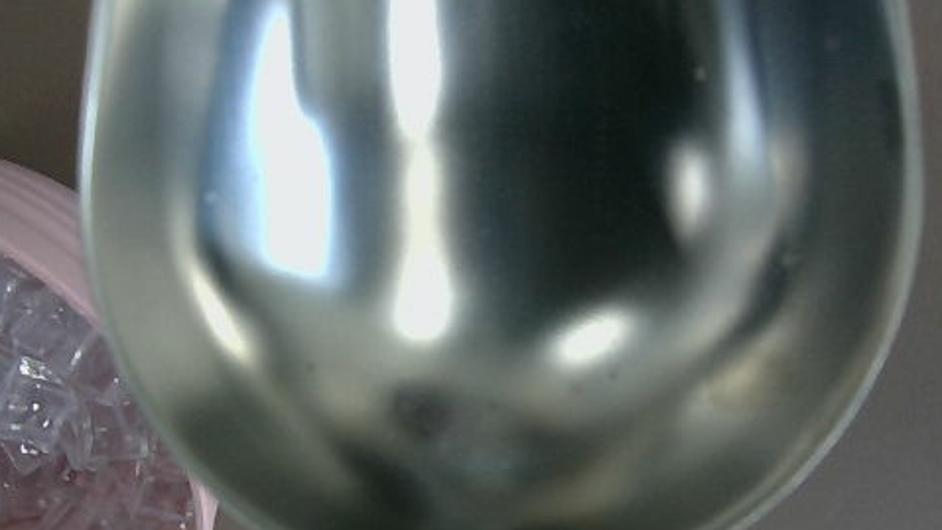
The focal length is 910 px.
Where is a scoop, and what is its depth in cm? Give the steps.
Position in the image: (505, 231)
Edge pixels: (136, 390), (864, 390)
Size in pixels = 864 - 136 = 728 px
True size: about 8.9 cm
Distance from the camera = focal length * true size / size in pixels = 910 * 8.9 / 728 = 11.1 cm
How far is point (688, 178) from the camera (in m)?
0.112
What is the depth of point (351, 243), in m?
0.112
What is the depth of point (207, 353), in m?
0.108
